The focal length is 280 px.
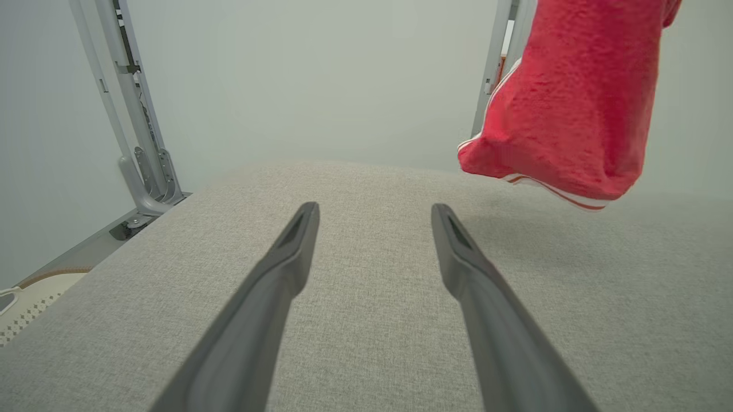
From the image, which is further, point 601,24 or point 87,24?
point 87,24

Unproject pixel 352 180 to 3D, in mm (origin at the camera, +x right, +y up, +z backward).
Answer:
(-21, 25, -444)

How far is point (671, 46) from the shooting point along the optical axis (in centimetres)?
59.7

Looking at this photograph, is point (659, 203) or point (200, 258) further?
point (659, 203)

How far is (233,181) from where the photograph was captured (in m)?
0.45

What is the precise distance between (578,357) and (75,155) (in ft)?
3.45

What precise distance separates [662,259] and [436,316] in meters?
0.28

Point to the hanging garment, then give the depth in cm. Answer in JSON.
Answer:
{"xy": [572, 103], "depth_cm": 21.0}

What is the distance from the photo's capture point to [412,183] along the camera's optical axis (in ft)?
1.45

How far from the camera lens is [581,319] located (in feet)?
0.76

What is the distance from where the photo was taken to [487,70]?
69.2 centimetres

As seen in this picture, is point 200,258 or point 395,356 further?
point 200,258

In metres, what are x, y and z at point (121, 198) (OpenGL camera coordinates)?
(-0.741, -0.008, -0.824)

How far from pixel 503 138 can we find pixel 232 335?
0.24 metres

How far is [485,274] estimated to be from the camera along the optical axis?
7.7 cm

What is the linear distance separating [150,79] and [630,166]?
1.10 meters

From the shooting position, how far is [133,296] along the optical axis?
250 millimetres

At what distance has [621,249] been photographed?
0.31 metres
